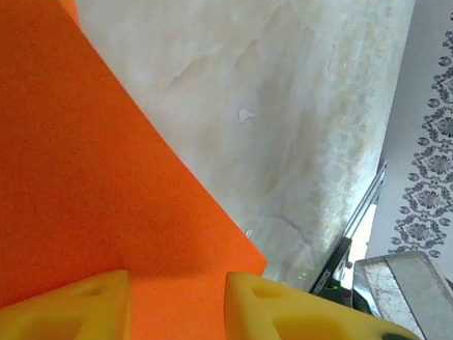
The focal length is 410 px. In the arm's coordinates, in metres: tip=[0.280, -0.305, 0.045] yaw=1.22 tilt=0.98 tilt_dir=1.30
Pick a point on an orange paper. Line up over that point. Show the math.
Orange paper: at (5, 149)
Where the gripper would land: (159, 282)
Gap right in the image ≈ -0.025 m
Gap up in the image ≈ 0.039 m
Image right, in the arm's axes = (cos(yaw), sin(yaw)) = (cos(1.22), sin(1.22)) = (0.344, 0.939)
Image up, in the arm's axes = (-sin(yaw), cos(yaw)) = (-0.939, 0.344)
Move = gap right · image right + gap up · image up = -0.025 · (0.344, 0.939) + 0.039 · (-0.939, 0.344) = (-0.045, -0.010) m
New position = tip + move = (0.280, -0.305) + (-0.045, -0.010) = (0.235, -0.315) m
Length of the move = √((-0.045)² + (-0.010)²) = 0.046 m
Lined up already (within 0.02 m)? 0.046 ≥ 0.02, so no
